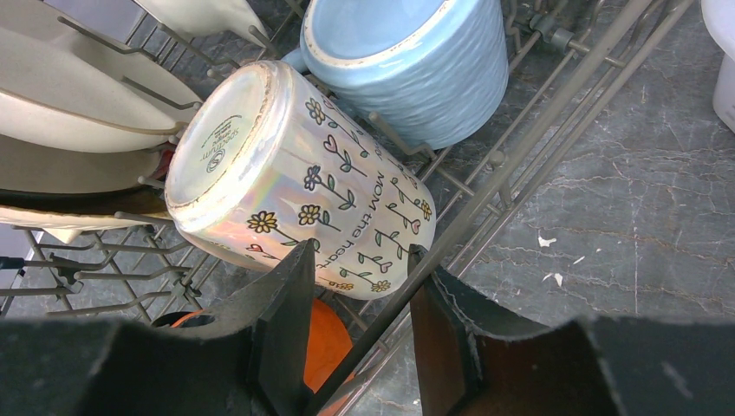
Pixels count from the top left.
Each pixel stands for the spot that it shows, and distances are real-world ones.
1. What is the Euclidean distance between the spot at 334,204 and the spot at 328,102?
About 4.7 cm.
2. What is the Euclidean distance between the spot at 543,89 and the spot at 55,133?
About 31.7 cm.
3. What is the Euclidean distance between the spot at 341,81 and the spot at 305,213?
About 7.1 cm.
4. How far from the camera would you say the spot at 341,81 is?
About 18.6 cm.
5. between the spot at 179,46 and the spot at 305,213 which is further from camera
The spot at 179,46.
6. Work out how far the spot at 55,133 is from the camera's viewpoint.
About 22.2 cm.
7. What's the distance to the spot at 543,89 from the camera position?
About 26.3 cm.
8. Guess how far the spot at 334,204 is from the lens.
About 17.0 cm.
